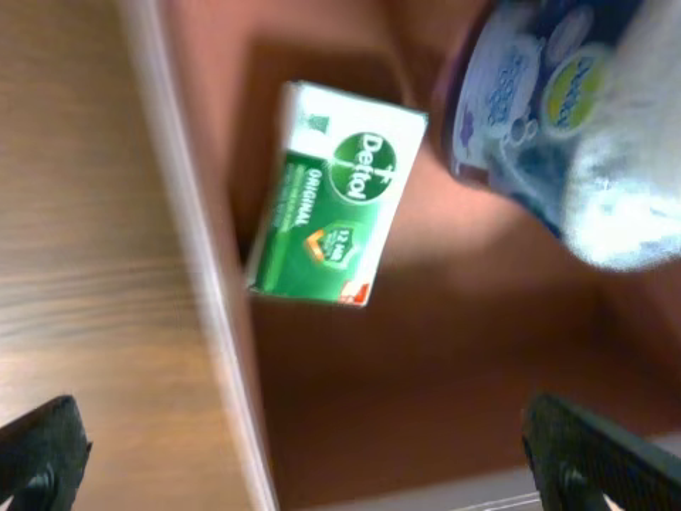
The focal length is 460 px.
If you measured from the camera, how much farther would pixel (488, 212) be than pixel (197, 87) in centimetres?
4.7 cm.
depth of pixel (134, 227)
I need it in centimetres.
20.3 cm.
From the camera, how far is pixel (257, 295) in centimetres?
22.5 cm.
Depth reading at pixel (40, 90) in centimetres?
17.4 cm.
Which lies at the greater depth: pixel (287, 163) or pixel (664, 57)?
Pixel (287, 163).
